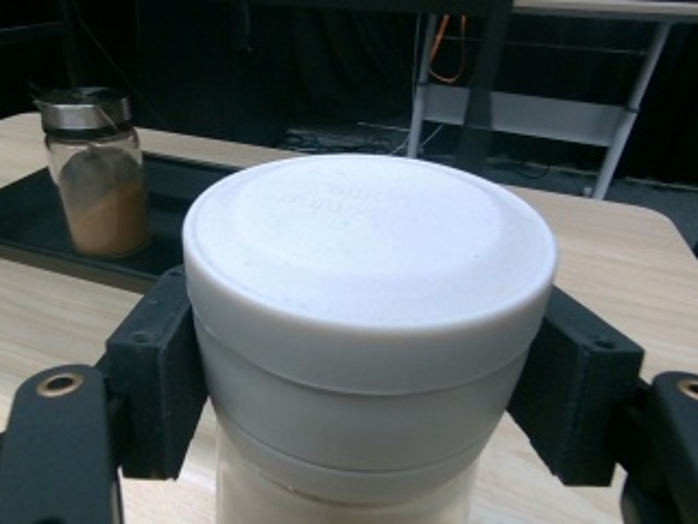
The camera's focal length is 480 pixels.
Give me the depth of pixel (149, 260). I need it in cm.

33.0

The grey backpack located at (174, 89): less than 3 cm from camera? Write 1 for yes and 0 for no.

Not found.

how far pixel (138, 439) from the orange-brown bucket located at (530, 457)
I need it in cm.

Can't see any orange-brown bucket.

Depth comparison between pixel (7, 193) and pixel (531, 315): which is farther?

pixel (7, 193)

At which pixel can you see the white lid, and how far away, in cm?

(369, 247), 6.8 cm

